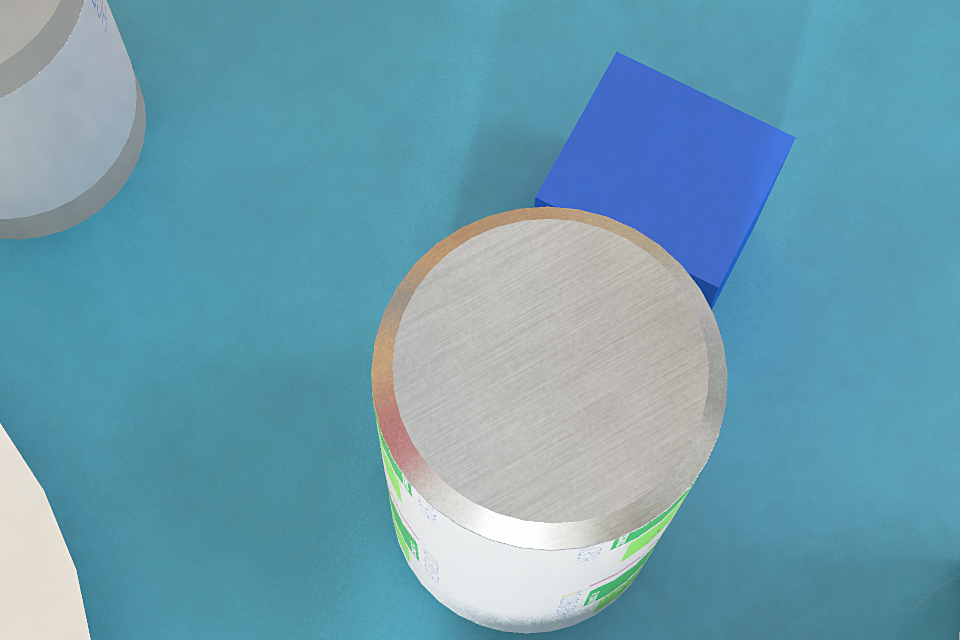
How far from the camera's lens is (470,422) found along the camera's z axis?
317 mm

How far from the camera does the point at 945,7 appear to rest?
0.480 m

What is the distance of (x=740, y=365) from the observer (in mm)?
449

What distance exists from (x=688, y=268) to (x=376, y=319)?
0.304 ft

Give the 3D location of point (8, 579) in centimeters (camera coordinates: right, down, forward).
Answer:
(-11.1, 6.1, 41.4)

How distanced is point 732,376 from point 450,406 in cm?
14.7

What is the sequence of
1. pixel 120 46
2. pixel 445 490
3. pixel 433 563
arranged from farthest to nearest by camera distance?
pixel 120 46, pixel 433 563, pixel 445 490

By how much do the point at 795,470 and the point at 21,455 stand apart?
7.64 inches

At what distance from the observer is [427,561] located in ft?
1.258

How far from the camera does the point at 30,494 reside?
1.366 feet

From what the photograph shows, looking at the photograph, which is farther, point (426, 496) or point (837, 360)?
point (837, 360)

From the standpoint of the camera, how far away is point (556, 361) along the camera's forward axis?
32.1 cm

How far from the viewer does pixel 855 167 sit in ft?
1.528

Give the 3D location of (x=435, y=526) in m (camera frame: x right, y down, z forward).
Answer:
(-0.008, 0.039, 0.333)

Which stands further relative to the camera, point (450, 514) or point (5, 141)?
point (5, 141)

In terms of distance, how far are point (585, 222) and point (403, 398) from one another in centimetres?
4.8

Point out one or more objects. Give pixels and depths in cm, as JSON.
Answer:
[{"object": "can", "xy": [542, 412], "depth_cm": 31.8}]

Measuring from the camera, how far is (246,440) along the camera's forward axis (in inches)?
17.36
